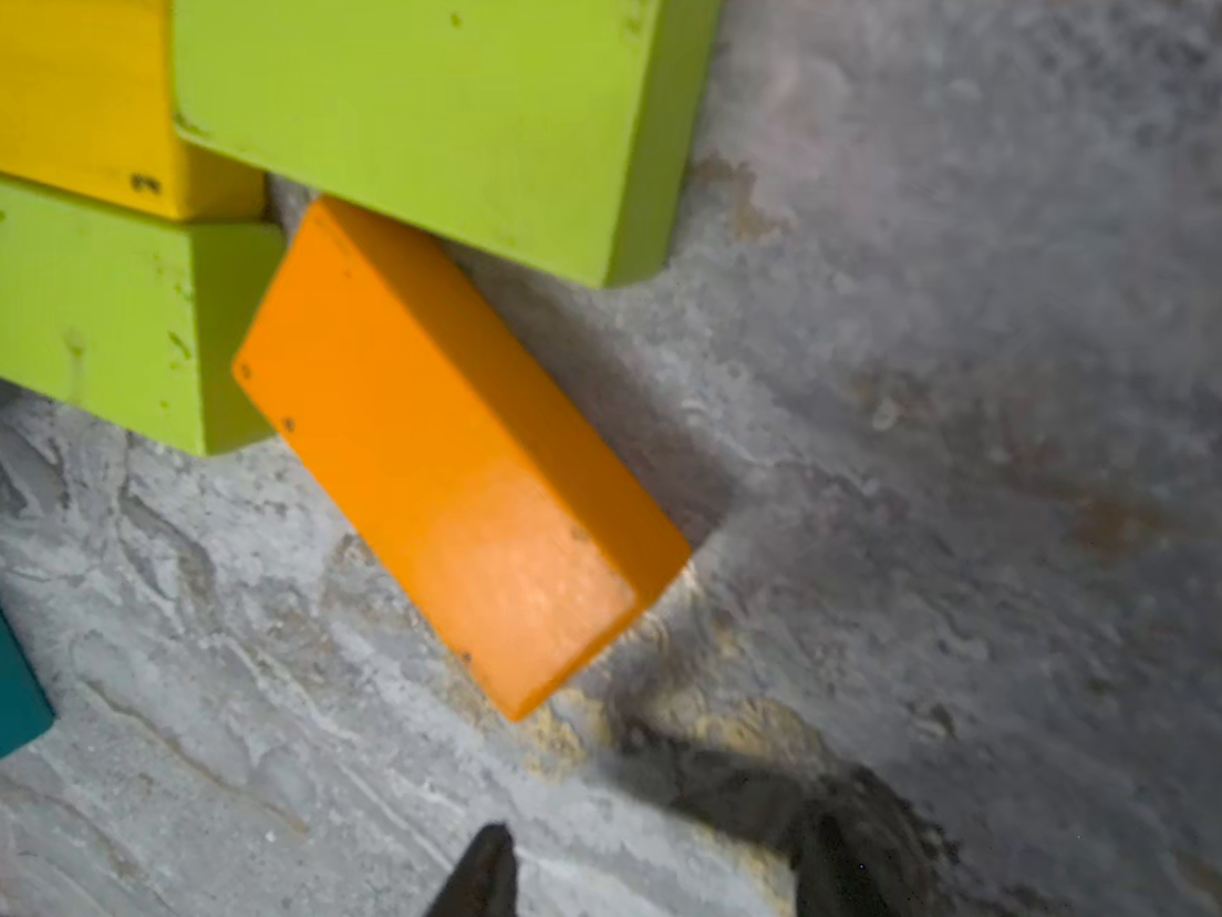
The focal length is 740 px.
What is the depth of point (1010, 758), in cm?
8.4
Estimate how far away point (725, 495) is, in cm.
8.9
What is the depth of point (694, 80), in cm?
7.4
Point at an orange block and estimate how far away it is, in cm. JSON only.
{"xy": [520, 534], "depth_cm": 8.3}
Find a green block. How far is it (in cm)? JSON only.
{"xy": [446, 45], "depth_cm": 7.4}
